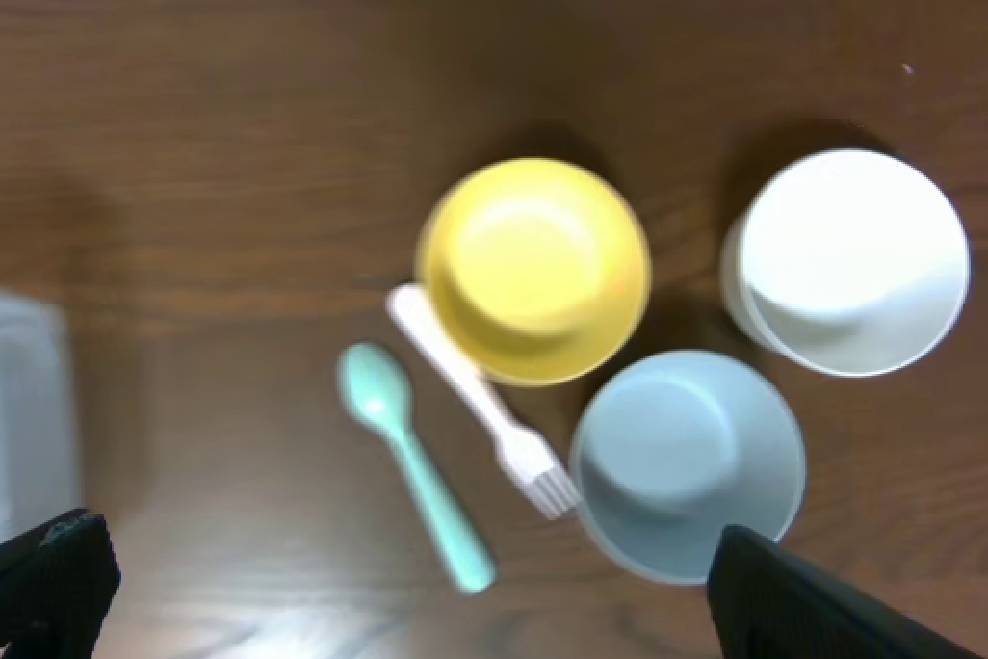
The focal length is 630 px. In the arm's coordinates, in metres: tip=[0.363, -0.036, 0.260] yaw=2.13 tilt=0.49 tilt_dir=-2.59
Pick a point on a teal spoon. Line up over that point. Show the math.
Teal spoon: at (376, 392)
Going straight down, the gripper lands at: (403, 427)
Offset right in the picture ≈ -0.016 m
Offset up in the picture ≈ 0.020 m
Picture right, in the arm's axes = (cos(yaw), sin(yaw)) = (cos(2.13), sin(2.13)) = (-0.531, 0.848)
Picture up, in the arm's axes = (-sin(yaw), cos(yaw)) = (-0.848, -0.531)
Move = offset right × picture right + offset up × picture up = -0.016 × (-0.531, 0.848) + 0.020 × (-0.848, -0.531) = (-0.008, -0.024) m
Target = tip + move = (0.363, -0.036) + (-0.008, -0.024) = (0.355, -0.060) m
Distance to move = √((-0.008)² + (-0.024)²) = 0.025 m
Lined up already (within 0.02 m)? 0.025 ≥ 0.02, so no
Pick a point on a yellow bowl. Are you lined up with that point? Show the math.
Yellow bowl: at (534, 268)
Going straight down, the gripper lands at: (403, 427)
Offset right in the picture ≈ 0.077 m
Offset up in the picture ≈ 0.093 m
Picture right, in the arm's axes = (cos(yaw), sin(yaw)) = (cos(2.13), sin(2.13)) = (-0.531, 0.848)
Picture up, in the arm's axes = (-sin(yaw), cos(yaw)) = (-0.848, -0.531)
Move = offset right × picture right + offset up × picture up = 0.077 × (-0.531, 0.848) + 0.093 × (-0.848, -0.531) = (-0.120, 0.016) m
Target = tip + move = (0.363, -0.036) + (-0.120, 0.016) = (0.243, -0.020) m
Distance to move = √((-0.120)² + 0.016²) = 0.121 m
Lined up (within 0.02 m)? 0.121 ≥ 0.02, so no
